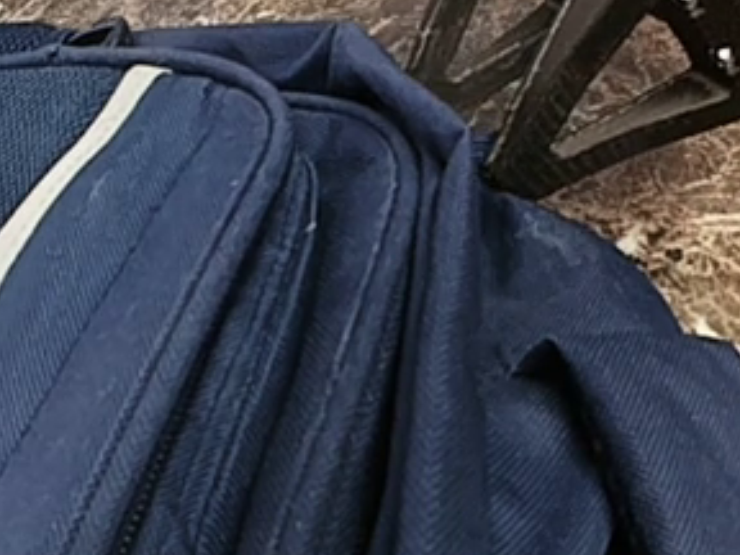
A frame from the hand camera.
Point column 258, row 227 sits 153 millimeters from the camera.
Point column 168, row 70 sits 198 millimeters from the camera.
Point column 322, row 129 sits 189 millimeters from the camera.
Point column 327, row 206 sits 171 millimeters from the camera.
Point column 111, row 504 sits 114 millimeters from the camera.
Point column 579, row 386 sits 143 millimeters from the camera.
